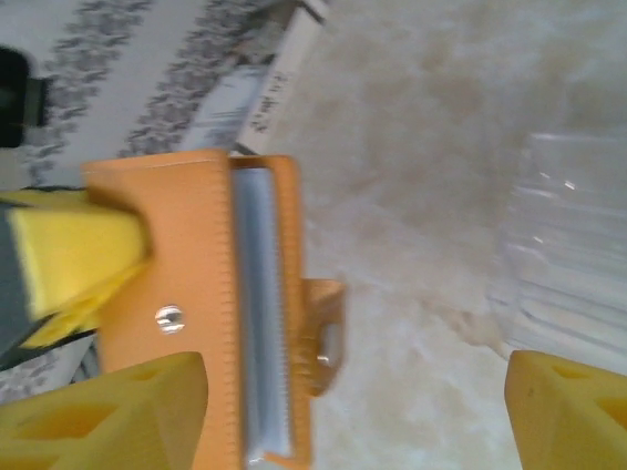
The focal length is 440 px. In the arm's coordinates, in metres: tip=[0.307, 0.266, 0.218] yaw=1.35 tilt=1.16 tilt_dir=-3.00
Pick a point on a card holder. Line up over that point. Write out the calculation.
Card holder: at (223, 293)
Where the gripper would land: (602, 440)
Offset right in the picture ≈ -0.045 m
Offset up in the picture ≈ 0.029 m
Picture right, in the arm's axes = (cos(yaw), sin(yaw)) = (cos(1.35), sin(1.35)) = (0.219, 0.976)
Picture up, in the arm's axes = (-sin(yaw), cos(yaw)) = (-0.976, 0.219)
Move = offset right · picture right + offset up · picture up = -0.045 · (0.219, 0.976) + 0.029 · (-0.976, 0.219) = (-0.038, -0.038) m
Goal = tip + move = (0.307, 0.266) + (-0.038, -0.038) = (0.269, 0.228) m
Distance to move = √((-0.038)² + (-0.038)²) = 0.054 m
Lined up before the move (within 0.02 m)? 0.054 ≥ 0.02, so no
